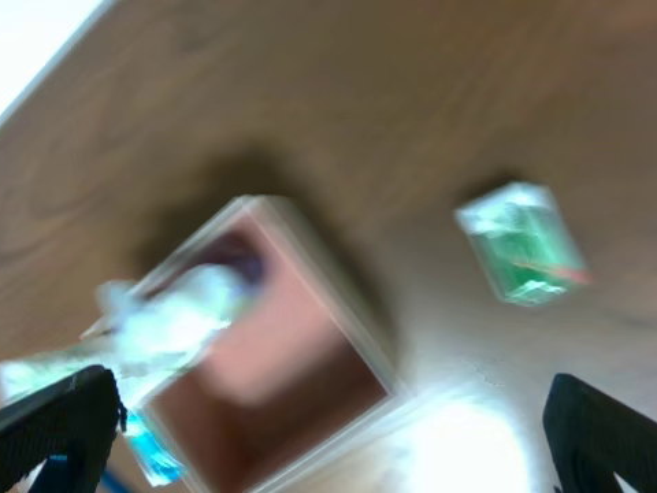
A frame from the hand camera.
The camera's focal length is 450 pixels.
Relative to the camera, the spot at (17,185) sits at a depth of 48.6 centimetres.
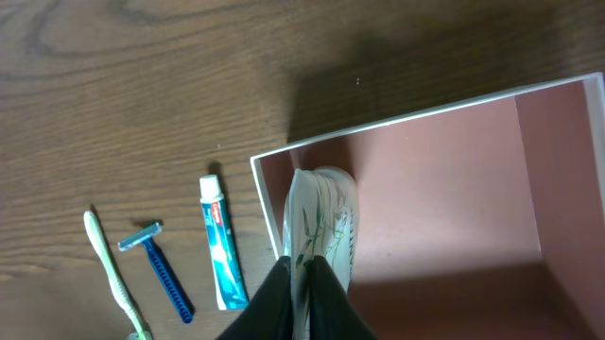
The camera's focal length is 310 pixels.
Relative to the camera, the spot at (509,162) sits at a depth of 24.5 centimetres.
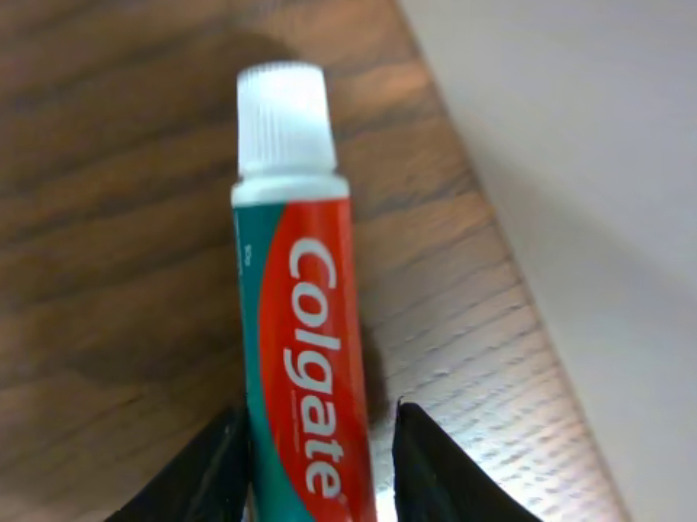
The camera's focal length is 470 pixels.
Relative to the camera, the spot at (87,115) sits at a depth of 9.2 centimetres.
